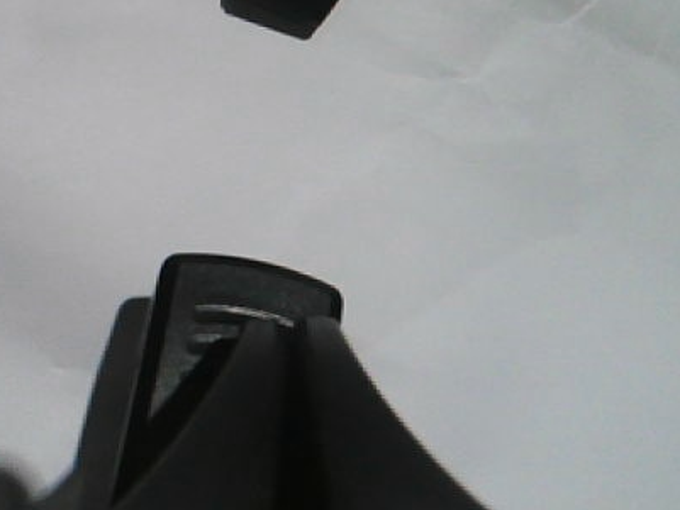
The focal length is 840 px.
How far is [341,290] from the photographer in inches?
7.67

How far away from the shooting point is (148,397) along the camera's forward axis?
0.136 m

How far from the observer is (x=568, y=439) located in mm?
202

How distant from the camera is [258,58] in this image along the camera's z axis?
20.7 cm

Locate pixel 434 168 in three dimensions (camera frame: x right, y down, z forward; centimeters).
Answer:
(2.4, -2.2, 21.3)

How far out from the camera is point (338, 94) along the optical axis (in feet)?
0.692

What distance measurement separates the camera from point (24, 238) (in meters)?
0.176

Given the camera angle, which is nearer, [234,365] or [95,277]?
[234,365]

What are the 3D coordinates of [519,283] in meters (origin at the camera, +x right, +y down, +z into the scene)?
(0.043, 0.007, 0.210)

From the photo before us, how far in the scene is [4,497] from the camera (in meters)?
0.162

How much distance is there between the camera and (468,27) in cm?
23.1

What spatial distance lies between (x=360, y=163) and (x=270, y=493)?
13.5cm

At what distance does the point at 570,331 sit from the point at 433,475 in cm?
13.5

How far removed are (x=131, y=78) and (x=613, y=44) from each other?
0.454 feet

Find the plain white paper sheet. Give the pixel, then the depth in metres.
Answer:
[560, 248], 0.217 metres

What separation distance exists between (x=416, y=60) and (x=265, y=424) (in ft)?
0.493

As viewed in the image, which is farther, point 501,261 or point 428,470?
point 501,261

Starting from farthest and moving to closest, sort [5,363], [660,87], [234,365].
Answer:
[660,87], [5,363], [234,365]
